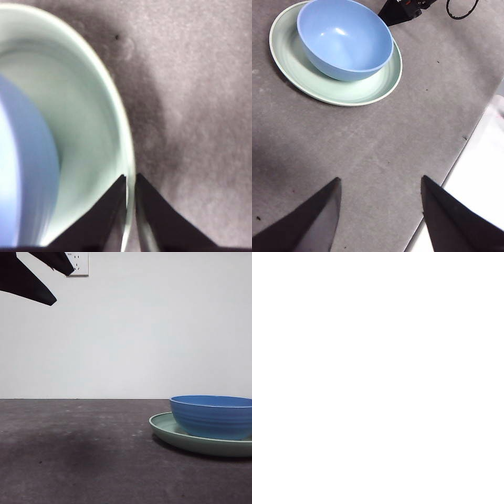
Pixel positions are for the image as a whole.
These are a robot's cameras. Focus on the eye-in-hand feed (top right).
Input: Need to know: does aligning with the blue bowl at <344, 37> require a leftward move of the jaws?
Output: Yep
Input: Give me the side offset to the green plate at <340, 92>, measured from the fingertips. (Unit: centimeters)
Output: Close to 6.2 cm to the left.
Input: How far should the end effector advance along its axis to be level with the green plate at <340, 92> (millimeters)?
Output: The green plate at <340, 92> is 247 mm ahead.
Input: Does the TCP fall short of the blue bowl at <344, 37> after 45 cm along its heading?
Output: Nope
